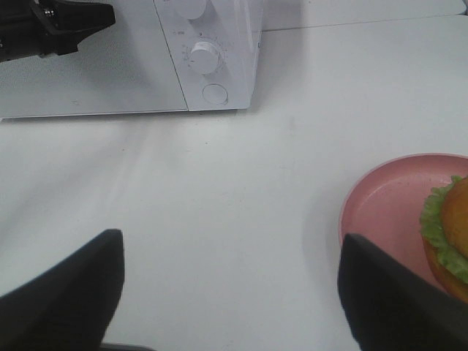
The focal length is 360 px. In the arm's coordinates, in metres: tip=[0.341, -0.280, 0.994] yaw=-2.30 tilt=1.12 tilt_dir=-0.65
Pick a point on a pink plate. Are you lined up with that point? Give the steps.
Pink plate: at (384, 208)
Going straight down, the gripper lands: below the picture
Offset right in the picture: about 0.130 m
Offset up in the picture: about 0.165 m
Picture right, in the arm's axes = (cos(yaw), sin(yaw)) = (cos(-2.30), sin(-2.30)) = (-0.666, -0.746)
Picture up, in the arm's axes = (-sin(yaw), cos(yaw)) = (0.746, -0.666)
Move = offset right * picture right + offset up * picture up = 0.130 * (-0.666, -0.746) + 0.165 * (0.746, -0.666) = (0.037, -0.207) m
New position = tip + move = (0.341, -0.280) + (0.037, -0.207) = (0.378, -0.487) m
Length of the move = sqrt(0.037^2 + (-0.207)^2) = 0.210 m
Lined up (within 0.02 m)? 0.210 >= 0.02, so no
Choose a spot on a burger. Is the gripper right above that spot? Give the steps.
Burger: at (453, 230)
Going straight down, the gripper lands: below the picture
Offset right in the picture: about 0.150 m
Offset up in the picture: about 0.094 m
Picture right, in the arm's axes = (cos(yaw), sin(yaw)) = (cos(-2.30), sin(-2.30)) = (-0.666, -0.746)
Picture up, in the arm's axes = (-sin(yaw), cos(yaw)) = (0.746, -0.666)
Move = offset right * picture right + offset up * picture up = 0.150 * (-0.666, -0.746) + 0.094 * (0.746, -0.666) = (-0.030, -0.175) m
New position = tip + move = (0.341, -0.280) + (-0.030, -0.175) = (0.311, -0.455) m
Length of the move = sqrt((-0.030)^2 + (-0.175)^2) = 0.178 m
Lined up (within 0.02 m)? 0.178 >= 0.02, so no
